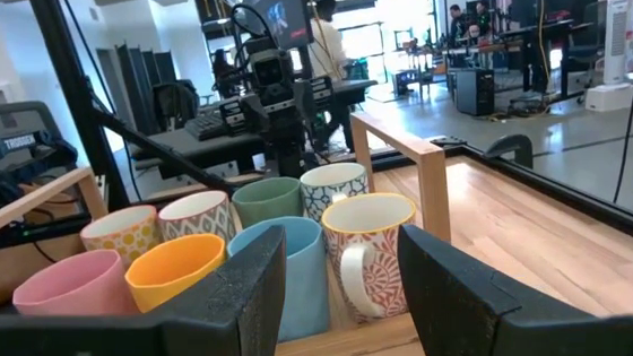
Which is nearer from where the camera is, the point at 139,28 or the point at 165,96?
the point at 165,96

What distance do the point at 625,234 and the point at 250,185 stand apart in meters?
0.443

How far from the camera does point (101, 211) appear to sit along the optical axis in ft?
1.794

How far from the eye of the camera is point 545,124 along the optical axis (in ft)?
13.569

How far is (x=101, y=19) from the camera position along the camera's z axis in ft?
13.778

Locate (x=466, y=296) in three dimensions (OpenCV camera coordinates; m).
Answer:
(0.028, 0.022, 0.070)

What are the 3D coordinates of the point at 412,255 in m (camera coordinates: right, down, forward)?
(0.025, 0.020, 0.095)

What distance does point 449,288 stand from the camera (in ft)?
0.251

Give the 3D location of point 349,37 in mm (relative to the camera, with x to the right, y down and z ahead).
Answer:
(456, -1936, 5053)

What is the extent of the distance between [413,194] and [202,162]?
719 millimetres

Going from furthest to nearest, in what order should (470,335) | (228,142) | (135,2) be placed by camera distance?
1. (135,2)
2. (228,142)
3. (470,335)

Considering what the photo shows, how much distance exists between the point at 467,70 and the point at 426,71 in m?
0.655

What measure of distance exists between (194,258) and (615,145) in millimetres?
3995

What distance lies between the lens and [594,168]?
9.358 feet

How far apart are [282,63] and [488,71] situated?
4.857 metres

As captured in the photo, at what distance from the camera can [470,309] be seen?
69 millimetres

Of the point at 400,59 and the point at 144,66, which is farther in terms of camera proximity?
the point at 400,59

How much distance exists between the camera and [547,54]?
4739 mm

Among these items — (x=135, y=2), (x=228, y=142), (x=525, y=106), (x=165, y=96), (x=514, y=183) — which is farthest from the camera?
(x=525, y=106)

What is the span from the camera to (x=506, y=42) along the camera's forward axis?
15.769 ft

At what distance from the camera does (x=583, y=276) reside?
354 mm

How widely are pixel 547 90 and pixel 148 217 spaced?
5.602m

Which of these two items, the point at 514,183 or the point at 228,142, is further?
the point at 228,142
